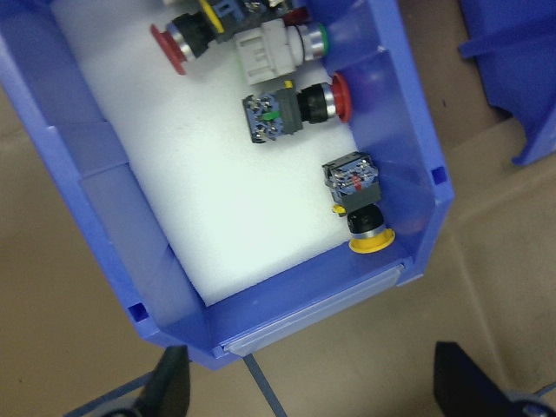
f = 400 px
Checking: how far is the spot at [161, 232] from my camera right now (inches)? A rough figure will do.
Approximately 13 in.

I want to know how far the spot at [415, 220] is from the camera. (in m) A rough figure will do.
Approximately 0.28 m.

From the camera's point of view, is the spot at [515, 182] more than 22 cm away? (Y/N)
Y.

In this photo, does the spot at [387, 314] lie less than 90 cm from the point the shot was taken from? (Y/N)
Y.

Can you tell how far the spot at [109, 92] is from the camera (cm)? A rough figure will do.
Approximately 31 cm.

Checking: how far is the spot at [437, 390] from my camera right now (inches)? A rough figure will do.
Approximately 6 in.

